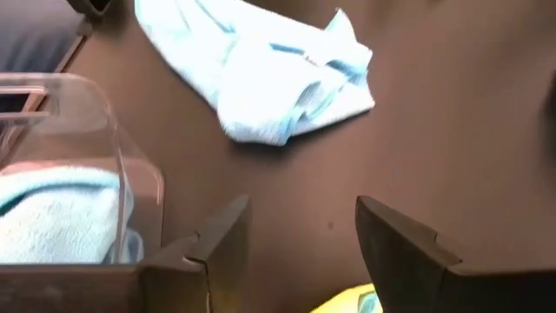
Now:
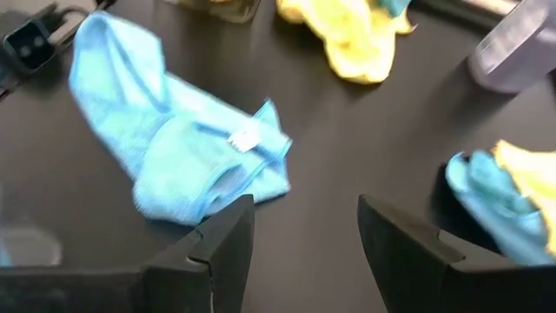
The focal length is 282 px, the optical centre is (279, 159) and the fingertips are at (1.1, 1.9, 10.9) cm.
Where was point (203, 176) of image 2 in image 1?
[284, 94]
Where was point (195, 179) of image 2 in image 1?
[277, 98]
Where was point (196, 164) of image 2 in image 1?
[275, 83]
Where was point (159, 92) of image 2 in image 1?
[222, 15]
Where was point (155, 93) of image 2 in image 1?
[218, 17]
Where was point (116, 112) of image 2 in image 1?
[185, 40]
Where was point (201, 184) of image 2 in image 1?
[284, 103]
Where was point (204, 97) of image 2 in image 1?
[269, 15]
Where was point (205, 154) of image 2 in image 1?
[282, 72]
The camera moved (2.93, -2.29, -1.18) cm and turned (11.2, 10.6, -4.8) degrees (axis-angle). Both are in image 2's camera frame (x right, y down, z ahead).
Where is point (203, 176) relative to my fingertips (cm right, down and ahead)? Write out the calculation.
Same point in image 1: (284, 94)
Lens distortion: small
With the camera's turn undone = (284, 94) rotated by (-11.2, -10.6, 4.8) degrees = (235, 148)
Disparity in x = 235 - 203 = 32 px
Pixels from centre = 235 - 279 = -44 px
Depth = (focal length * move right - pixels from centre * move ahead) / disparity = (282 * 2.93 - (-44) * (-1.18)) / 32 = (826.26 - 51.92) / 32 = 774.34 / 32 = 24.2 cm
Right of the camera = (x - centre x) * depth / focal length = (203 - 279) * 24.2 / 282 = -6.5 cm
Down from the camera = (y - centre y) * depth / focal length = (176 - 159) * 24.2 / 282 = 1.5 cm
From the fingertips = (right, down, depth) - fingertips = (-6.5, 1.5, 24.2) - (1.1, 1.9, 10.9) = (-7.6, -0.4, 13.3) cm
Would closing now pinch that exact spot? no
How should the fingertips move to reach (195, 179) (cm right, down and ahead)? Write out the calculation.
Same point in image 1: (277, 98)
Lens distortion: small
With the camera's turn undone = (277, 98) rotated by (-11.2, -10.6, 4.8) degrees = (228, 151)
Disparity in x = 228 - 195 = 33 px
Pixels from centre = 228 - 279 = -51 px
Depth = (focal length * move right - pixels from centre * move ahead) / disparity = (282 * 2.93 - (-51) * (-1.18)) / 33 = (826.26 - 60.18) / 33 = 766.08 / 33 = 23.2 cm
Right of the camera = (x - centre x) * depth / focal length = (195 - 279) * 23.2 / 282 = -6.9 cm
Down from the camera = (y - centre y) * depth / focal length = (179 - 159) * 23.2 / 282 = 1.6 cm
From the fingertips = (right, down, depth) - fingertips = (-6.9, 1.6, 23.2) - (1.1, 1.9, 10.9) = (-8.0, -0.3, 12.3) cm
Would closing now pinch that exact spot? no
